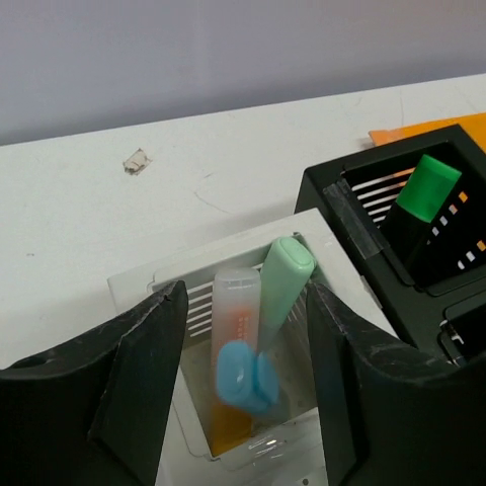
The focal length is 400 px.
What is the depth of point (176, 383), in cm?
15.5
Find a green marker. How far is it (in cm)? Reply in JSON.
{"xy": [405, 227], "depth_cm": 23.5}
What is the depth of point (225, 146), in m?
0.397
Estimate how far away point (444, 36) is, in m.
0.443
